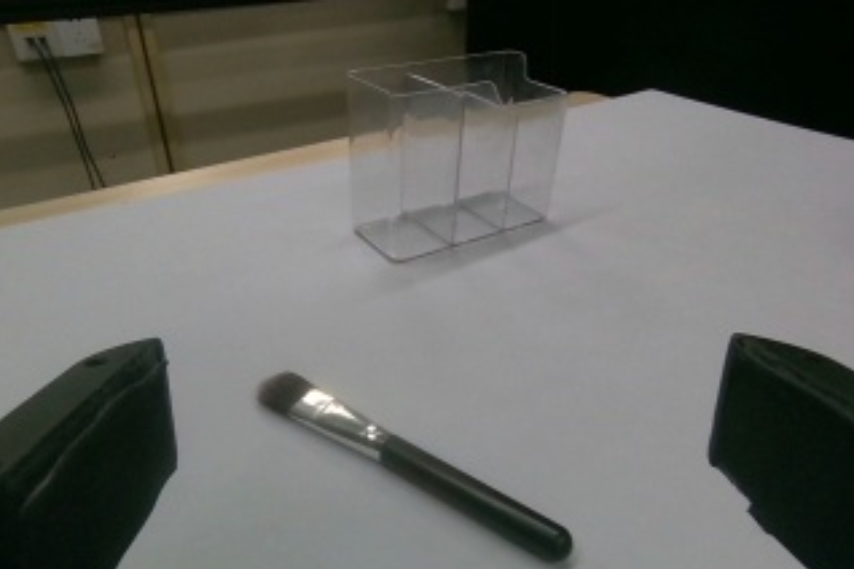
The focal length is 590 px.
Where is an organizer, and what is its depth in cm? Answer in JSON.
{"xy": [457, 122], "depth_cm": 31.7}
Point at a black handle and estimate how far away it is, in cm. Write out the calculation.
Position in the image: (468, 495)
Edges: (382, 450), (570, 552)
Apparent size = sqrt((570 - 382)**2 + (552 - 450)**2) = 214 px
Real size ~ 7.5 cm
Distance = focal length * real size / apparent size = 590 * 7.5 / 214 = 20.7 cm
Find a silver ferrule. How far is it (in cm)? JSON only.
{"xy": [318, 409], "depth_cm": 25.0}
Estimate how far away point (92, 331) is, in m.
0.30
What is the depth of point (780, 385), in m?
0.07
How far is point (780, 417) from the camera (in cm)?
7.6
